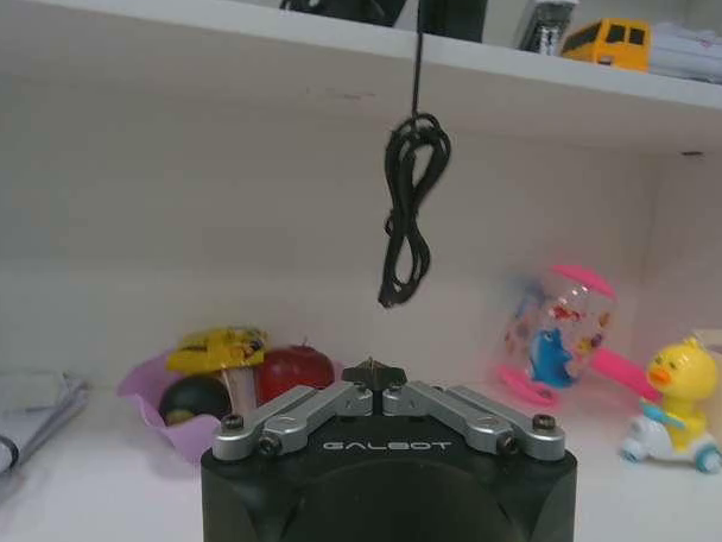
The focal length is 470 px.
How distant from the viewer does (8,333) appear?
0.489 metres

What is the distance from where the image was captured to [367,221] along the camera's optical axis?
1.850 feet

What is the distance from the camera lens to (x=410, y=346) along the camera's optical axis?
0.608 meters

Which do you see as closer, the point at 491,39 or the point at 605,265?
the point at 491,39

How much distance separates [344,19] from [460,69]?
88mm

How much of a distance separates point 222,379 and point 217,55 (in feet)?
0.922

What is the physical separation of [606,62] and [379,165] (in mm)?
254

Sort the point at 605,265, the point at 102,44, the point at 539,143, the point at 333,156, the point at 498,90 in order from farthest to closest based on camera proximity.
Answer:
the point at 605,265 > the point at 539,143 > the point at 333,156 > the point at 498,90 > the point at 102,44

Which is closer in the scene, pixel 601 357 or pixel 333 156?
pixel 333 156

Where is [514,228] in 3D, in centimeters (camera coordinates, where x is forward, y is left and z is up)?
(61.6, -20.2, 5.6)

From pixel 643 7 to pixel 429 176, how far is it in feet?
1.771

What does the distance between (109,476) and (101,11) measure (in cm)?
33.3

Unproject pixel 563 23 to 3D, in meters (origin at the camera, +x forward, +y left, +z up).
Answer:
(0.397, -0.173, 0.212)

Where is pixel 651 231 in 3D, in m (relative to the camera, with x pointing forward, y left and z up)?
(0.669, -0.414, 0.057)

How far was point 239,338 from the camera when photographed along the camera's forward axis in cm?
46.1

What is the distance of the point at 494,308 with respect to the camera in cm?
62.9

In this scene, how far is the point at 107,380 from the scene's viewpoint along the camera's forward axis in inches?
20.49

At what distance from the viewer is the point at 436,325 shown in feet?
2.007

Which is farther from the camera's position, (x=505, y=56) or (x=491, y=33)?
(x=491, y=33)

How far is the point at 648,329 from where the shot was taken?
669 mm

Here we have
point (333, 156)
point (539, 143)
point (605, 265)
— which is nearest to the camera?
point (333, 156)

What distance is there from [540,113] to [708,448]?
1.171ft

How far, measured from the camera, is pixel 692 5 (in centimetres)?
61.8
